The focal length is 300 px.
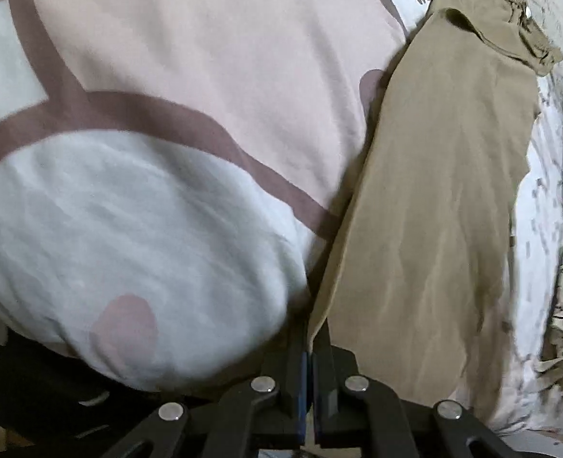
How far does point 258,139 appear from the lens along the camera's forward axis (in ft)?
0.34

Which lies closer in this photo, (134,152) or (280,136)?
(134,152)

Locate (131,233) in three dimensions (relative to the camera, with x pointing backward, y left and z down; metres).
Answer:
(-0.086, 0.048, 0.001)

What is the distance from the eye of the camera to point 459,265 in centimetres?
19.2

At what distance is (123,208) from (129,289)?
2.7 cm

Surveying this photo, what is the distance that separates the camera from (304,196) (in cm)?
11.6

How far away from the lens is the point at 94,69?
0.230 feet

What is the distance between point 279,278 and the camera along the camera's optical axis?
106 mm

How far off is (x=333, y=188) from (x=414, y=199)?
0.201 feet

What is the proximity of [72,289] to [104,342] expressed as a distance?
0.078 feet

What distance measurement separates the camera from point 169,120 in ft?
0.27

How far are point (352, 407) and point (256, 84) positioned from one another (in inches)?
4.45

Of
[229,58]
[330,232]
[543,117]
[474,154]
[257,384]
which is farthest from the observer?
[543,117]

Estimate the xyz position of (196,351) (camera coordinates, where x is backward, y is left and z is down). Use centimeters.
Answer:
(-10.2, 3.3, 4.6)

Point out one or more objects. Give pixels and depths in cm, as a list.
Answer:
- bed (127, 189): 8.3 cm

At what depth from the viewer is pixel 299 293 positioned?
0.373 ft

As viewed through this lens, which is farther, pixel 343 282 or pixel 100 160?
pixel 343 282

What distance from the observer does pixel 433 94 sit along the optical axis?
0.17 meters
